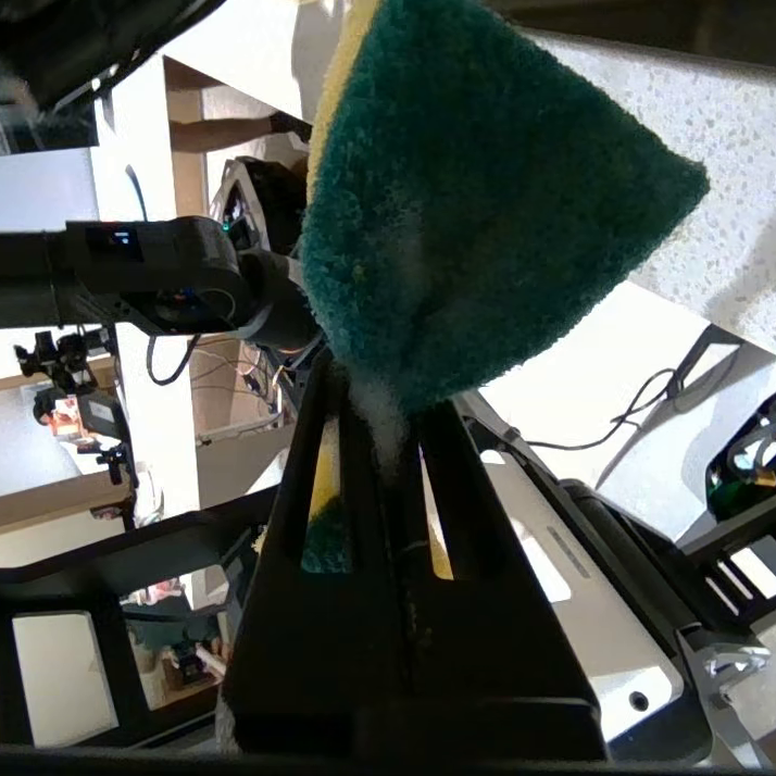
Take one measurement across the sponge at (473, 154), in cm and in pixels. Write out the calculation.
True size ≈ 4.5 cm
Edges: (313, 306), (565, 68)
Apparent size = √((565 - 313)² + (306 - 68)²) = 347 px
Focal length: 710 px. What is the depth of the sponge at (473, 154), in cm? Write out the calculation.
Depth = focal length · true size / apparent size = 710 · 4.5 / 347 = 9.2 cm
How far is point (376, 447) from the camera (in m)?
0.102
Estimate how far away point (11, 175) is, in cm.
151.0
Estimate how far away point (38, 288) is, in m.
0.496
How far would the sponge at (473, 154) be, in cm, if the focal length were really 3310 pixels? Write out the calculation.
Depth = focal length · true size / apparent size = 3310 · 4.5 / 347 = 42.9 cm
